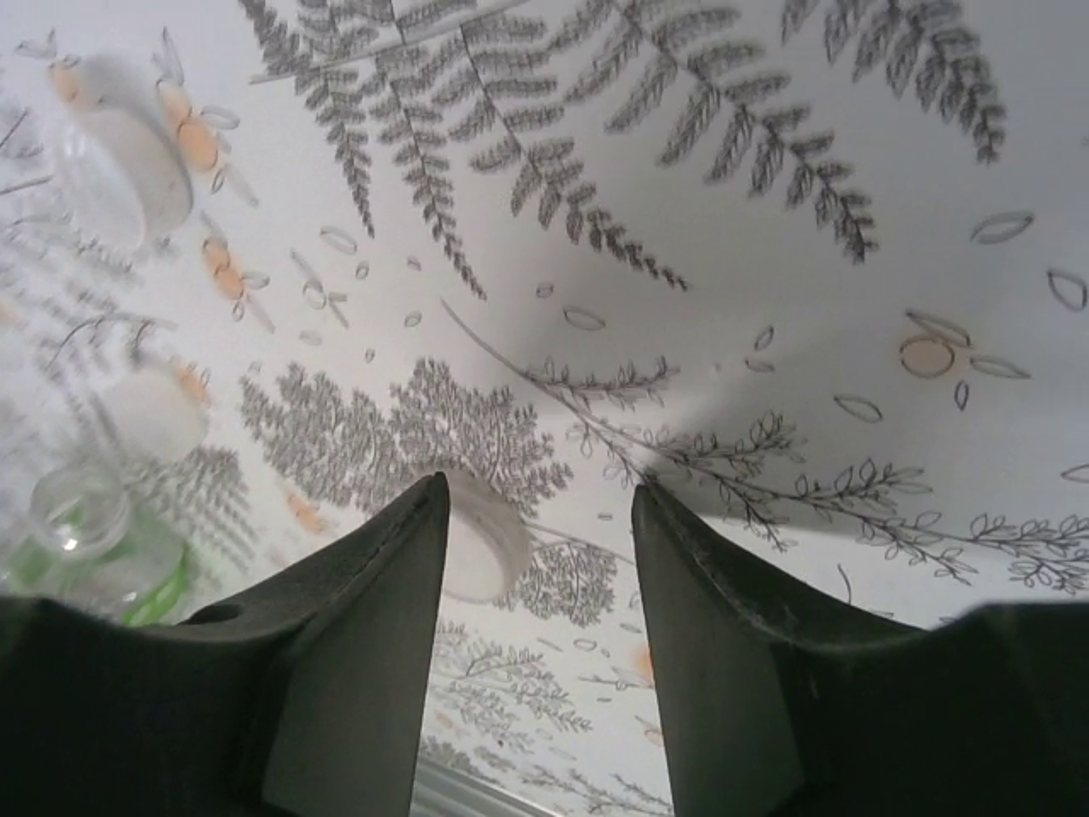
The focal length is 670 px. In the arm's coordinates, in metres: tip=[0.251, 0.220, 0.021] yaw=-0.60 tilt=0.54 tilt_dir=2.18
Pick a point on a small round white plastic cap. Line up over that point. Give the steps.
Small round white plastic cap: pixel (490, 548)
Where the gripper would land: (562, 463)
Offset right in the picture ~ -0.021 m
Offset up in the picture ~ -0.045 m
Picture right, in the arm's axes = (cos(yaw), sin(yaw)) = (cos(-0.60), sin(-0.60)) = (0.825, -0.565)
Picture up, in the arm's axes = (-sin(yaw), cos(yaw)) = (0.565, 0.825)
Move = offset right * picture right + offset up * picture up = -0.021 * (0.825, -0.565) + (-0.045) * (0.565, 0.825) = (-0.043, -0.025) m
Target = tip + move = (0.251, 0.220) + (-0.043, -0.025) = (0.208, 0.195) m
Distance to move = sqrt((-0.043)**2 + (-0.025)**2) = 0.050 m
Already lined up (within 0.02 m)? 0.050 >= 0.02, so no
